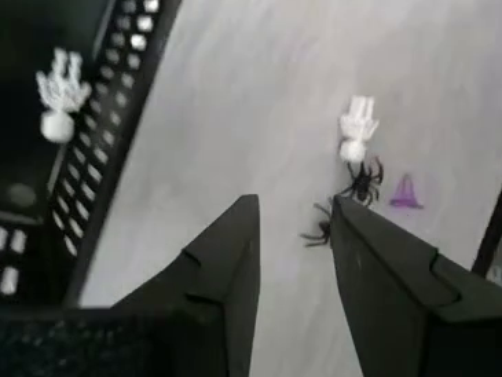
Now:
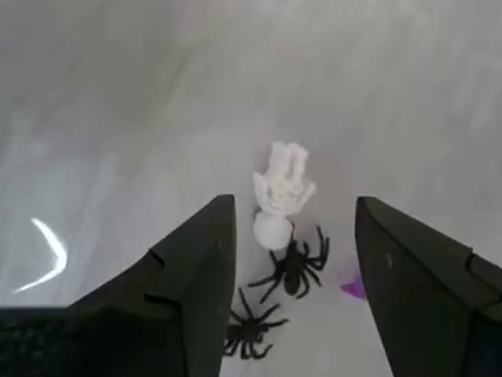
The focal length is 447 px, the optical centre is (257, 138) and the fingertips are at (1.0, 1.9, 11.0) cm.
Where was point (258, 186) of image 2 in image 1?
[343, 123]
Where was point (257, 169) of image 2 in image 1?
[343, 113]
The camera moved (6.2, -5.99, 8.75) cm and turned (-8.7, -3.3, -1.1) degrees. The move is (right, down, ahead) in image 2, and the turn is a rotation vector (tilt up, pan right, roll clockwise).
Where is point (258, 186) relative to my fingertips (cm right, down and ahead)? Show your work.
Match in image 1: (343, 123)
Lens distortion: small
Without the rotation = (343, 123) rotated by (8.7, 3.3, 1.1) degrees = (373, 55)
Parallax in y = 55 - 186 = -131 px
Pixels from centre = 55 - 138 = -83 px
Depth = (focal length * move down - pixels from centre * move ahead) / parallax = (447 * (-5.99) - (-83) * 8.75) / (-131) = (-2677.53 - (-726.25)) / (-131) = -1951.28 / (-131) = 14.9 cm
Right of the camera = (x - centre x) * depth / focal length = (258 - 257) * 14.9 / 447 = 0.0 cm
Down from the camera = (y - centre y) * depth / focal length = (186 - 138) * 14.9 / 447 = 1.6 cm
From the fingertips = (right, down, depth) - fingertips = (0.0, 1.6, 14.9) - (1.0, 1.9, 11.0) = (-1.0, -0.3, 3.9) cm
Between the fingers? no
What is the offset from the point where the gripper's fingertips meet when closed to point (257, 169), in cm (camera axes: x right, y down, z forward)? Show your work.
Match in image 1: (343, 113)
Lens distortion: small
Without the rotation = (343, 113) rotated by (8.7, 3.3, 1.1) degrees = (373, 45)
Parallax in y = 45 - 169 = -124 px
Pixels from centre = 45 - 138 = -93 px
Depth = (focal length * move down - pixels from centre * move ahead) / parallax = (447 * (-5.99) - (-93) * 8.75) / (-124) = (-2677.53 - (-813.75)) / (-124) = -1863.78 / (-124) = 15.0 cm
Right of the camera = (x - centre x) * depth / focal length = (257 - 257) * 15.0 / 447 = 0.0 cm
Down from the camera = (y - centre y) * depth / focal length = (169 - 138) * 15.0 / 447 = 1.0 cm
From the fingertips = (right, down, depth) - fingertips = (0.0, 1.0, 15.0) - (1.0, 1.9, 11.0) = (-1.0, -0.9, 4.0) cm
Between the fingers? no
